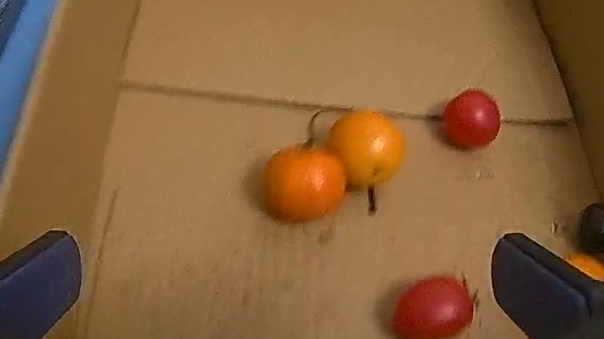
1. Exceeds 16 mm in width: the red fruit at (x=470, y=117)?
Yes
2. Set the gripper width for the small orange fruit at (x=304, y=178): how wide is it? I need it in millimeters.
38 mm
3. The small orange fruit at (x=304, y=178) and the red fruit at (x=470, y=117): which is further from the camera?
The red fruit
